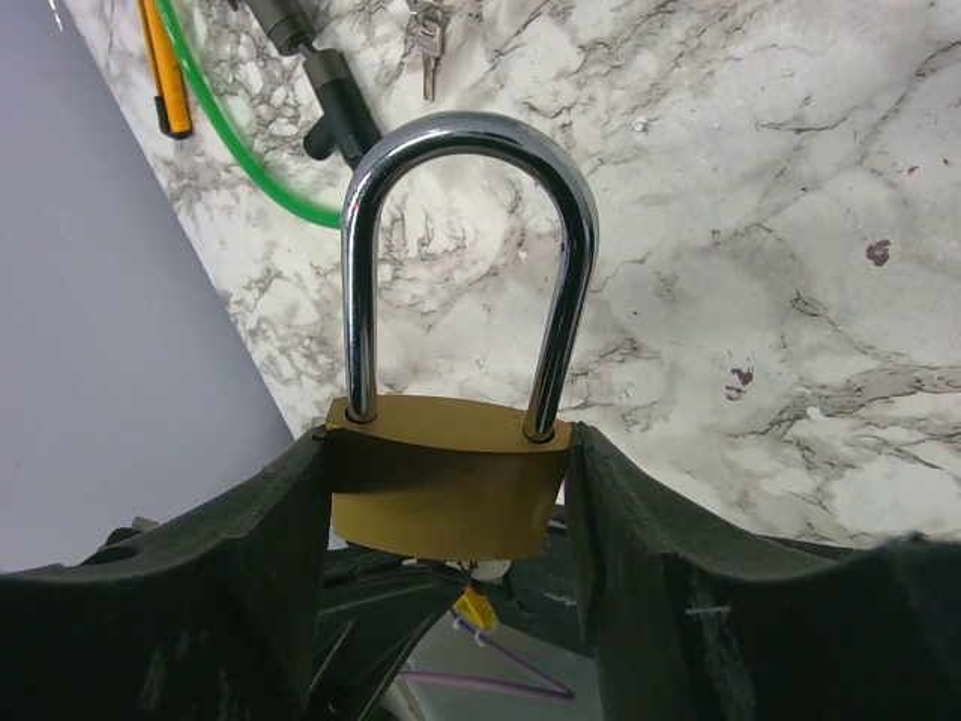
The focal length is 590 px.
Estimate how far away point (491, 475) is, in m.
0.14
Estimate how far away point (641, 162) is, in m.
0.26
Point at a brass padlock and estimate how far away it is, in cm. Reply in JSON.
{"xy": [448, 479], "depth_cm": 13.5}
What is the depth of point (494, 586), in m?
0.53
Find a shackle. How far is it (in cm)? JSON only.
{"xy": [445, 134], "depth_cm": 9.9}
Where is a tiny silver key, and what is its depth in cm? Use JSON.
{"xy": [428, 26], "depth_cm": 29.7}
